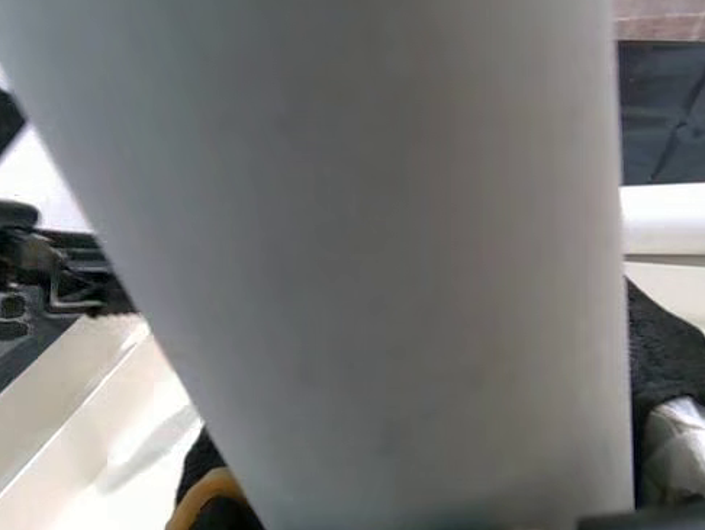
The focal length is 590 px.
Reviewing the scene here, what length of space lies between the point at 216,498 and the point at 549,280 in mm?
51

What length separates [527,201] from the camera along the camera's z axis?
0.05 metres

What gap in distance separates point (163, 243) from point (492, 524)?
0.05m

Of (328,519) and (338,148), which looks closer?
(338,148)

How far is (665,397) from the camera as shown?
68mm

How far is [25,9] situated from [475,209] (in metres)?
0.04

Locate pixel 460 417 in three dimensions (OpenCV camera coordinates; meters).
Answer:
(0.010, 0.015, 0.056)

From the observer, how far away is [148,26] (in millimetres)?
40

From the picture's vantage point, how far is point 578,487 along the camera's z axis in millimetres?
66

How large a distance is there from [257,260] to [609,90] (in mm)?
35

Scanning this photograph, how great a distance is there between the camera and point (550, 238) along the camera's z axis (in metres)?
0.05

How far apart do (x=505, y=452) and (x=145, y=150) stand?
0.04 m

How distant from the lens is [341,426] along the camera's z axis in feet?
0.19

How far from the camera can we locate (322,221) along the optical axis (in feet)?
0.15

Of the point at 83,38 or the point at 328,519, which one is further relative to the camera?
the point at 328,519

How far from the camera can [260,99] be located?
4.2 centimetres

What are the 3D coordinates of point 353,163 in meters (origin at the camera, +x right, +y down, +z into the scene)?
(0.000, -0.007, 0.044)

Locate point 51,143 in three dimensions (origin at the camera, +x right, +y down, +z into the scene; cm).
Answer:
(-2.6, -1.0, 5.2)

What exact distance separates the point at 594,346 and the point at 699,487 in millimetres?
24

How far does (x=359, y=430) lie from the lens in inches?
2.25
